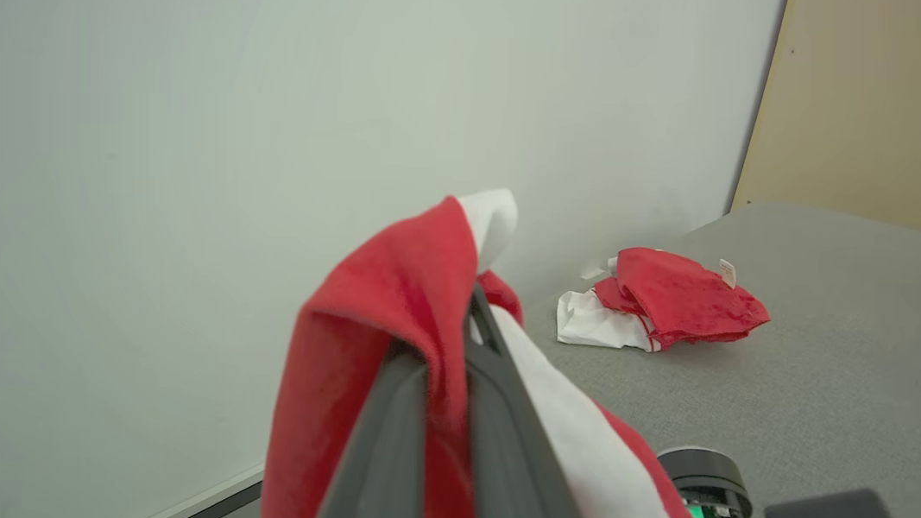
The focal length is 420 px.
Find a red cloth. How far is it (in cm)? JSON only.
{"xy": [664, 288], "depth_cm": 55.1}
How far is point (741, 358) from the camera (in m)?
0.520
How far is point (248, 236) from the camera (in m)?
0.592
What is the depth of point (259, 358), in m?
0.665
